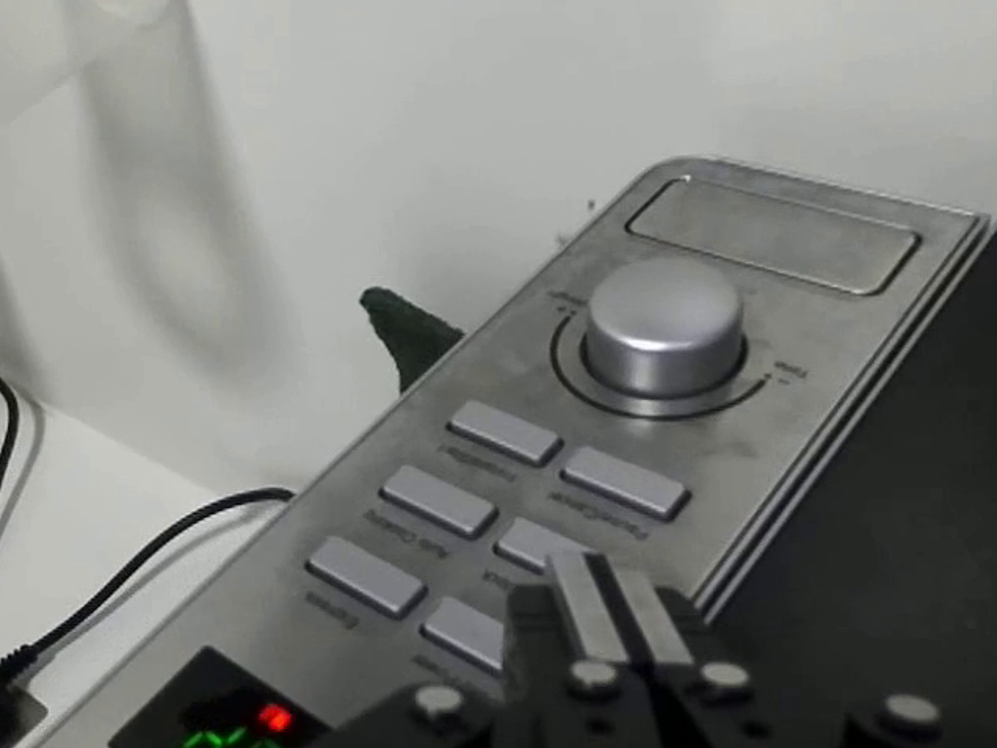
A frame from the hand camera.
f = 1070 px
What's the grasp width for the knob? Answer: Roughly 3.1 centimeters.
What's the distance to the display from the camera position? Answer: Roughly 17.7 centimeters.
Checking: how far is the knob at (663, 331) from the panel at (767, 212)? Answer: Roughly 6.3 centimeters.
